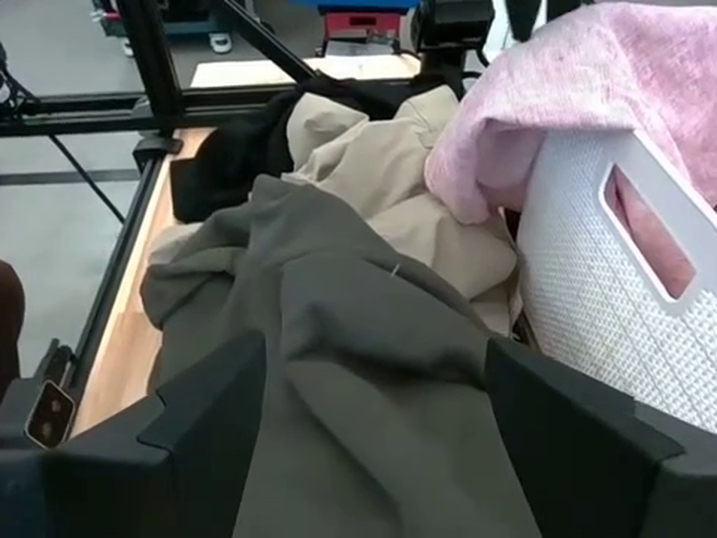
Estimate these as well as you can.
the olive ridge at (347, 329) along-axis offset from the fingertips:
14 cm.
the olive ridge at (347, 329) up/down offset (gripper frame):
Down 7 cm.
